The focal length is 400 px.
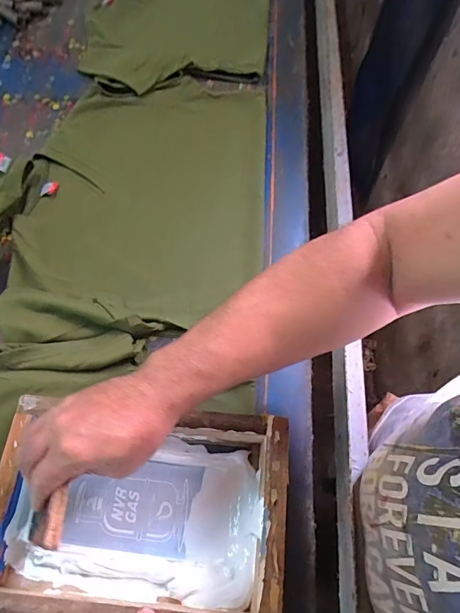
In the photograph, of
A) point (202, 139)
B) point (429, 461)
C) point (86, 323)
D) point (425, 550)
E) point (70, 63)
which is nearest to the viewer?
point (425, 550)

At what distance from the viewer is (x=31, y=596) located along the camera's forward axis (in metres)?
0.316

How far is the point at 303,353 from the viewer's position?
0.365 meters

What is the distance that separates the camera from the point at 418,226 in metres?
0.319

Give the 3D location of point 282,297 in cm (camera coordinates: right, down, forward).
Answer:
(4.1, -0.3, 35.0)

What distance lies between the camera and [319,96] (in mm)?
844

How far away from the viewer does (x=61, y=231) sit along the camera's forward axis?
1.994 ft

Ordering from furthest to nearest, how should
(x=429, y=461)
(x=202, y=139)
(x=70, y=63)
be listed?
(x=70, y=63) > (x=202, y=139) > (x=429, y=461)

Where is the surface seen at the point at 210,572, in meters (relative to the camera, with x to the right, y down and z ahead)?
(-0.020, 0.273, 0.364)

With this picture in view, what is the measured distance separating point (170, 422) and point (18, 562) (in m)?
0.249

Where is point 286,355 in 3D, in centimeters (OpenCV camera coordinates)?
(4.7, 4.7, 35.5)

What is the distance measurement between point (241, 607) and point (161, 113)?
76.3 cm

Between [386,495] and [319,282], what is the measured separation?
20.2cm

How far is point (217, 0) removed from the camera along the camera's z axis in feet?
3.740

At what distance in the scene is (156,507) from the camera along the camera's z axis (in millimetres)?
406

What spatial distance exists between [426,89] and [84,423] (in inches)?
57.01

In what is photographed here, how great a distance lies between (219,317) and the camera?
351mm

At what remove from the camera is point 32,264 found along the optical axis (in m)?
0.559

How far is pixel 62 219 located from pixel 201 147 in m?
0.270

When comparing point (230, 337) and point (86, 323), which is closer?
point (230, 337)

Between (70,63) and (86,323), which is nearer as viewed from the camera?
(86,323)

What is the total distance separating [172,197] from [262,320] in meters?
0.407

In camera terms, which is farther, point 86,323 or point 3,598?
point 86,323
